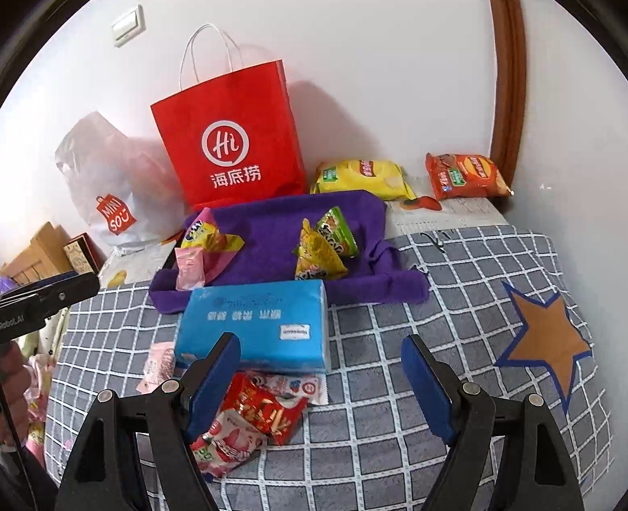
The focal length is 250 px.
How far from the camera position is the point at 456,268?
0.990ft

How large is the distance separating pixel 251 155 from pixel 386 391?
386 millimetres

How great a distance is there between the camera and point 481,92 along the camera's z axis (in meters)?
0.373

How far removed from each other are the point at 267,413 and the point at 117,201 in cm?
46.2

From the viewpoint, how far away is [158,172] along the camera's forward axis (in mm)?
413

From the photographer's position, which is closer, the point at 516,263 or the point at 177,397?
the point at 177,397

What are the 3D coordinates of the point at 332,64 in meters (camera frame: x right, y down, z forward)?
(0.032, -0.367, 0.373)

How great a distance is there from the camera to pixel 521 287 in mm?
259

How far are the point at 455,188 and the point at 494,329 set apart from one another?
0.984 feet

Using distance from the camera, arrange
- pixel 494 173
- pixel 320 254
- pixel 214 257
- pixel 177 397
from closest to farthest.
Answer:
pixel 177 397 < pixel 320 254 < pixel 214 257 < pixel 494 173

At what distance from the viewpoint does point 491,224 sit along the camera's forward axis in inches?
14.39

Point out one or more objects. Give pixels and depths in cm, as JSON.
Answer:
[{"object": "checked cloth", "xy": [397, 440], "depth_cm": 16.8}, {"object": "purple towel", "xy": [276, 234], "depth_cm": 40.6}, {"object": "blue tissue pack", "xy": [256, 327], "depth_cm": 21.8}, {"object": "red paper bag", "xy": [231, 141], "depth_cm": 36.3}]

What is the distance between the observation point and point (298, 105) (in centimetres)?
43.1

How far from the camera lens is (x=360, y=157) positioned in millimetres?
503

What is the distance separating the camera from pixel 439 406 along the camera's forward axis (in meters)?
0.063

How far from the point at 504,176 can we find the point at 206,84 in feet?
2.153

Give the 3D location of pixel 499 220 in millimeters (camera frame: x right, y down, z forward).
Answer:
(352, -74, 376)

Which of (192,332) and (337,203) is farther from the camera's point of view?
(337,203)
